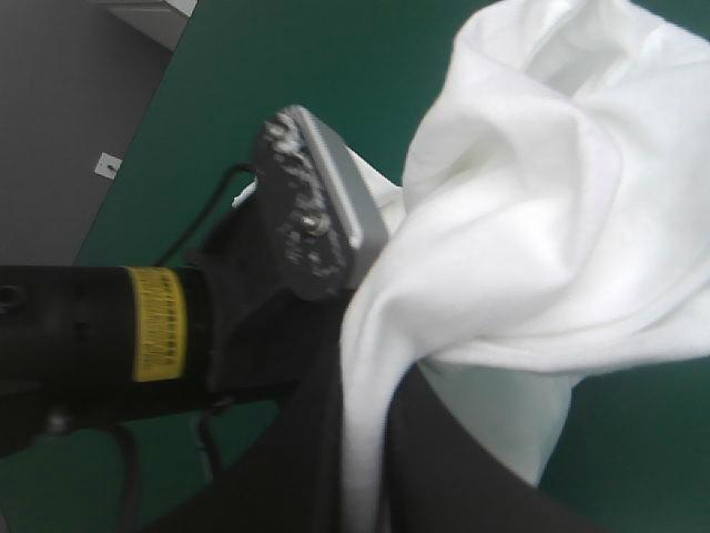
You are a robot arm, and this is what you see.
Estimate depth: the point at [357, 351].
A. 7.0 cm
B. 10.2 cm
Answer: B. 10.2 cm
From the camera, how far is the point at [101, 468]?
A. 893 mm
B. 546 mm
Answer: B. 546 mm
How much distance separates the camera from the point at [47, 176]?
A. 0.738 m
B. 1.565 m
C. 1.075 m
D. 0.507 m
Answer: B. 1.565 m
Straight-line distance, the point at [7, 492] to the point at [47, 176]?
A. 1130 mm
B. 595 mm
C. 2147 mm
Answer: A. 1130 mm
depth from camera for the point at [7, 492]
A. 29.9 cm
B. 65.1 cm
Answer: B. 65.1 cm
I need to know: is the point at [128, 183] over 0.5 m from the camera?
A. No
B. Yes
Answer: B. Yes
